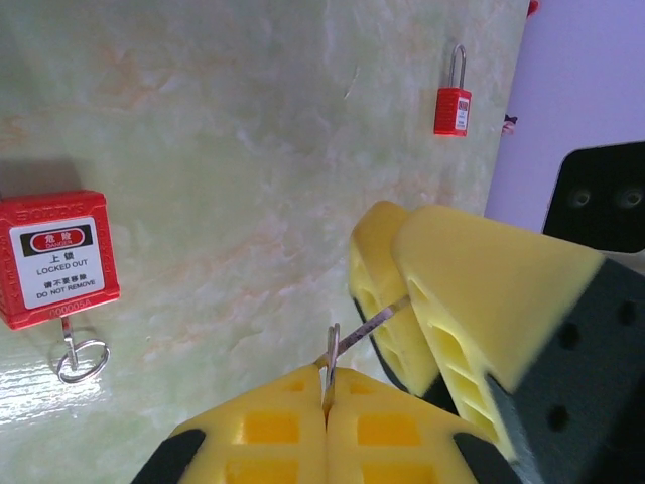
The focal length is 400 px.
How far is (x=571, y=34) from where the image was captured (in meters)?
0.56

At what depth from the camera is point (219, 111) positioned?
210 millimetres

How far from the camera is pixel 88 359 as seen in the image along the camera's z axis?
0.598ft

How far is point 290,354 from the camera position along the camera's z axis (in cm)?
29.6

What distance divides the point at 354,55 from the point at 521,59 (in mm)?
444

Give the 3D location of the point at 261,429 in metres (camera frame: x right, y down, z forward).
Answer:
(-0.011, 0.034, 0.071)

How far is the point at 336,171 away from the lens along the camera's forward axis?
0.29m

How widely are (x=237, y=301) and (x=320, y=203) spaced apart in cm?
9.4

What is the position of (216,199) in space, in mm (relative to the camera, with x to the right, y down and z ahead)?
(-59, -24, 219)

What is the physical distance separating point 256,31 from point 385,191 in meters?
0.18

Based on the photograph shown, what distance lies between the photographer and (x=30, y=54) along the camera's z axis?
0.14 m

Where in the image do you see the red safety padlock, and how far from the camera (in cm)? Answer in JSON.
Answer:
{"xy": [58, 257], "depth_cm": 14.6}

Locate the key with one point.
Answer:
(367,331)

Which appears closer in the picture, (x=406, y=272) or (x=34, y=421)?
(x=406, y=272)

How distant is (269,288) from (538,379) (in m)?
0.20

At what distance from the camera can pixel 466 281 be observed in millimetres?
82

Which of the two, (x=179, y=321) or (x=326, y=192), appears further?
(x=326, y=192)

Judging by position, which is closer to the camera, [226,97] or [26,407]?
[26,407]

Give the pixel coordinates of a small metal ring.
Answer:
(82, 360)

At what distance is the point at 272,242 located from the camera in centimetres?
26.0
